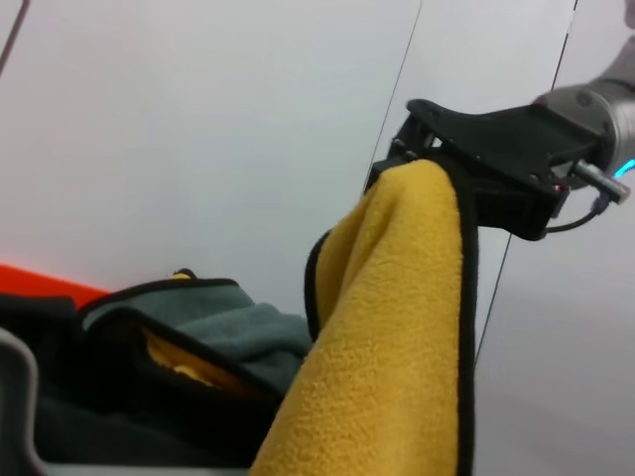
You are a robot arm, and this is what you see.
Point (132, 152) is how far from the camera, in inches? 18.1 in
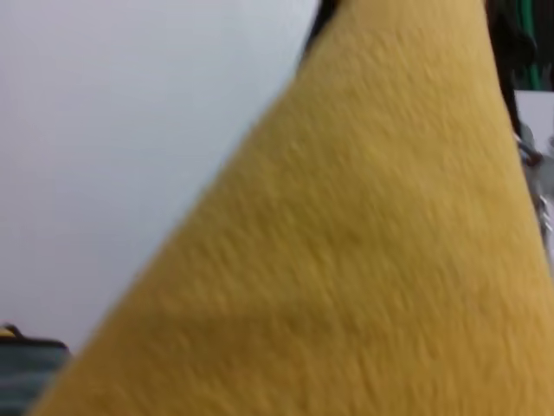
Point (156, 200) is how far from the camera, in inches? 21.7 in
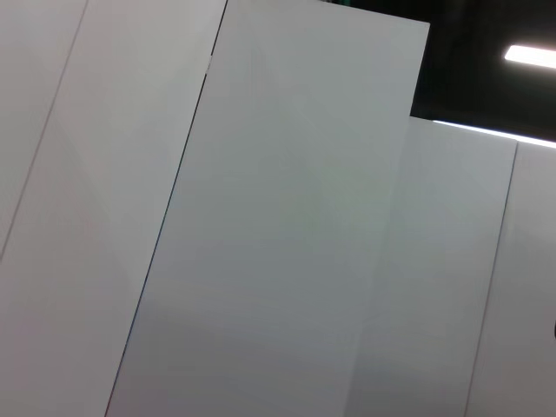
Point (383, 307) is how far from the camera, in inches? 39.1 in
